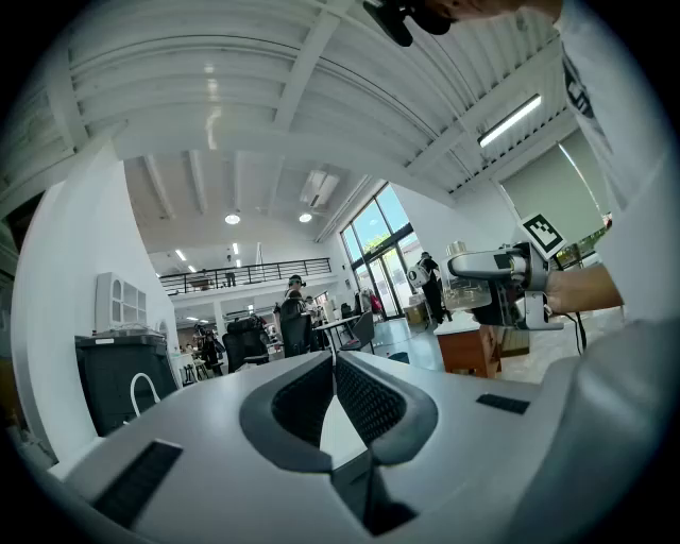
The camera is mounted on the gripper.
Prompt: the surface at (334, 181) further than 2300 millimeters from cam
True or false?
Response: true

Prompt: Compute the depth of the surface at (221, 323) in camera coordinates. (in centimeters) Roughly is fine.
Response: ~466 centimeters

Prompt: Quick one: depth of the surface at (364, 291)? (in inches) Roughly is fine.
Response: ~233 inches

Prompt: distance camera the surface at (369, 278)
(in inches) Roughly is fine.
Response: ~239 inches

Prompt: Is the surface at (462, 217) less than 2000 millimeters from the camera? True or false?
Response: false

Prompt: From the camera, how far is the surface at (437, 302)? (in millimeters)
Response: ~2741 millimeters

